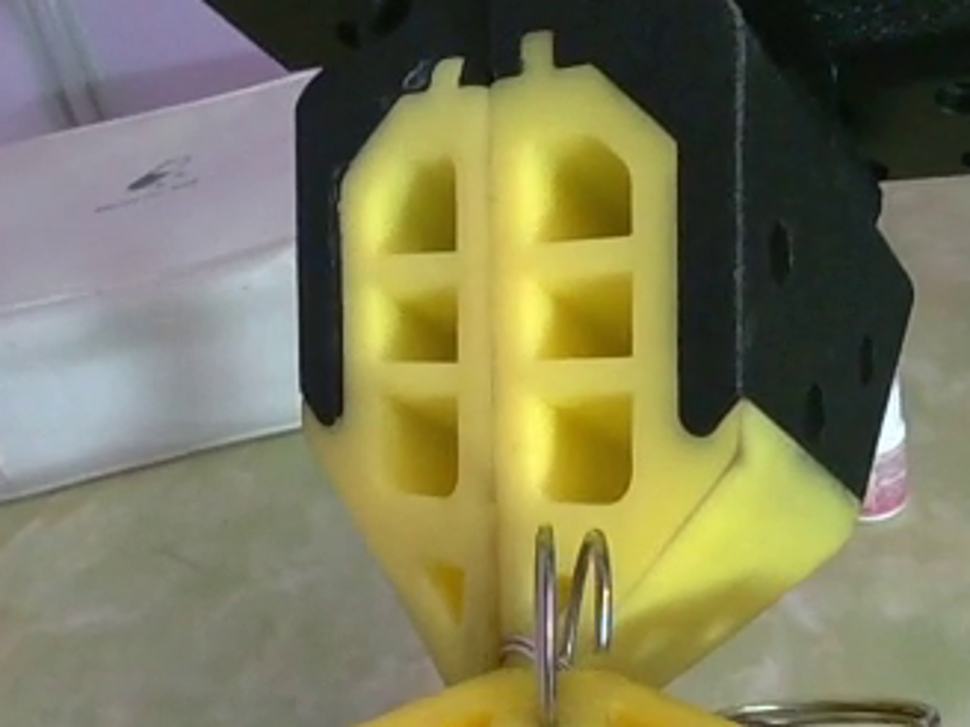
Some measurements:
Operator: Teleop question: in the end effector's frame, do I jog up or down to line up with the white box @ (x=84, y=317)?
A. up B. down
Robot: B. down
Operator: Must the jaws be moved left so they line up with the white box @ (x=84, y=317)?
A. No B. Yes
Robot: B. Yes
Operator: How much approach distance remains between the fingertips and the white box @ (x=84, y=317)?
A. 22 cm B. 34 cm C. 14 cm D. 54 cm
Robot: B. 34 cm
